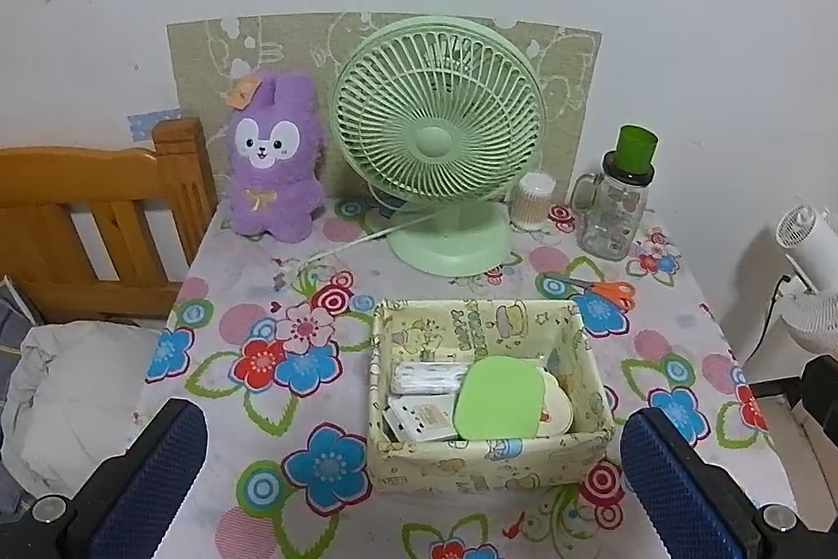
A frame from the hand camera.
The width across the green desk fan at (438, 108) works out to 212 mm.
The image puts the green desk fan at (438, 108) at a depth of 446 mm.
Relative to the camera, the pale yellow patterned box at (547, 332) sits at a depth of 488 mm.
The purple plush rabbit at (275, 133) sits 614 mm from the camera.
Comparing the white fan at (831, 299) with the green lid at (637, 145), the object at greater depth is the white fan.
